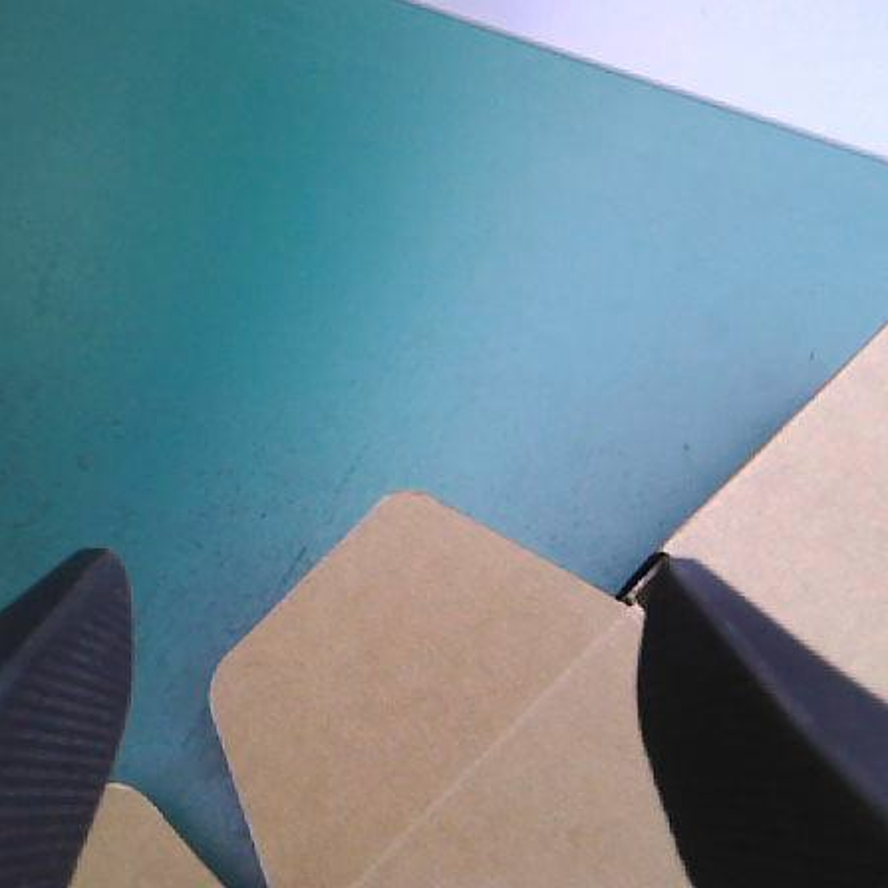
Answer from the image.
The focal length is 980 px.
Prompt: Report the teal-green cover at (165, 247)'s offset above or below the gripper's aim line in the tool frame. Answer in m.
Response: 0.058m down

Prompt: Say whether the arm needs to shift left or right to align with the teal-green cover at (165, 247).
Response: Left

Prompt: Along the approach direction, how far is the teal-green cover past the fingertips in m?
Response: About 0.429m

